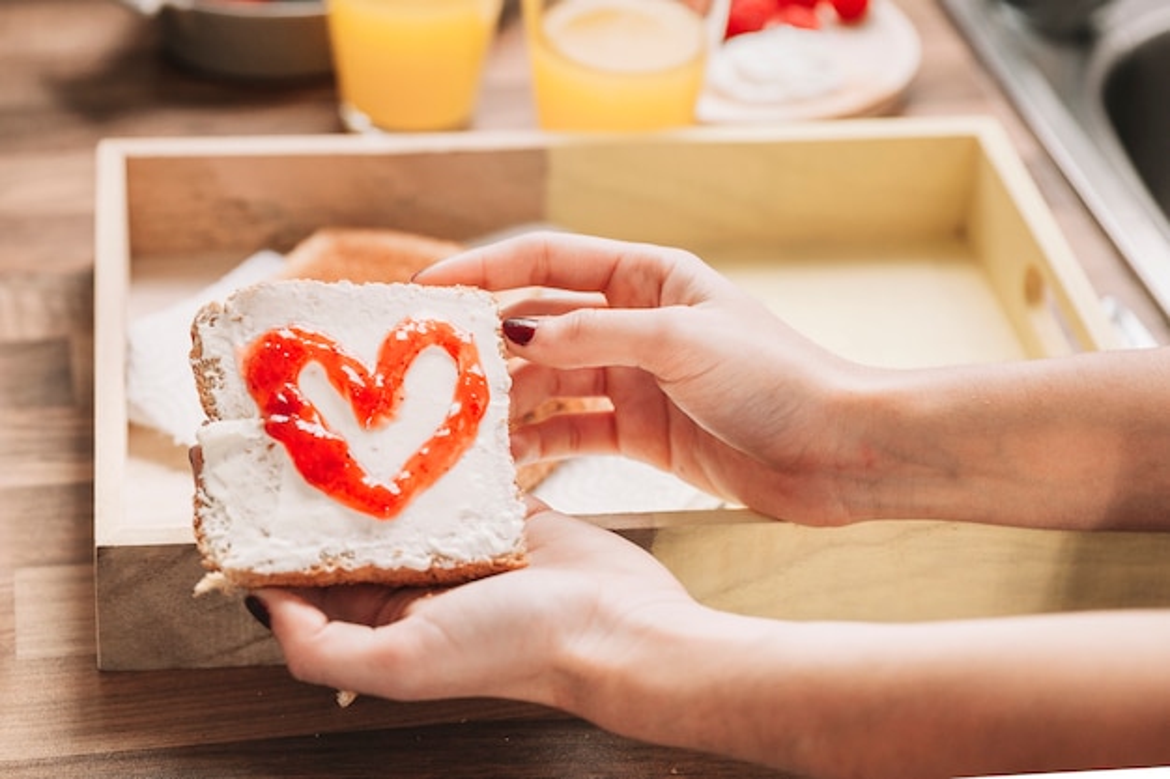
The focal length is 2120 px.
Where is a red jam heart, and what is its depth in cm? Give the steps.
Location: (367, 406)
Edge pixels: (249, 391), (479, 423)
Size in pixels = sqrt((479 - 249)**2 + (423 - 391)**2) = 232 px
True size ~ 7.3 cm
Distance = focal length * true size / size in pixels = 2120 * 7.3 / 232 = 66.7 cm
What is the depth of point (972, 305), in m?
0.882
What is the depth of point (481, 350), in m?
0.694
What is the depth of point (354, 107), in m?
0.945
